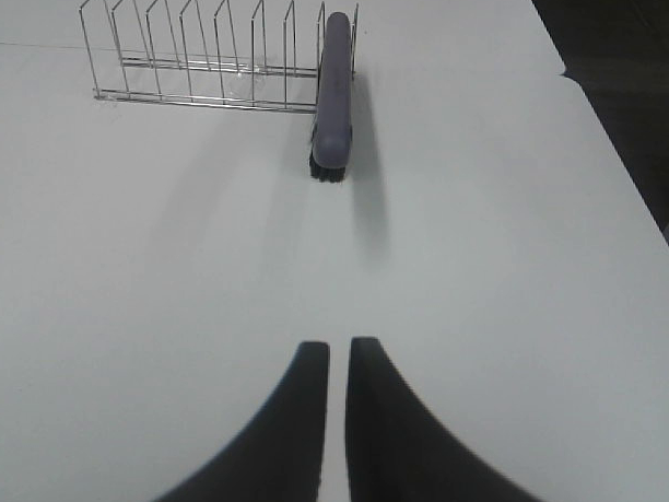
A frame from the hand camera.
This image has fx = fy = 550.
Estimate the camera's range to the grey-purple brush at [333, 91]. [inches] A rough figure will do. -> About 18 in from the camera.
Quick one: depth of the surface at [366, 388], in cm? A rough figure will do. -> I'd say 9 cm.
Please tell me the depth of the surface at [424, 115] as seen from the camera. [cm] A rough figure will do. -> 65 cm or so.
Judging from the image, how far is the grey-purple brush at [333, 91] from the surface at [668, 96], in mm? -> approx 2007 mm
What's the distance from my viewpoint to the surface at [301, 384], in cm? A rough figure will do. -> The surface at [301, 384] sits about 9 cm away.
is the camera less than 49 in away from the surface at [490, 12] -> yes
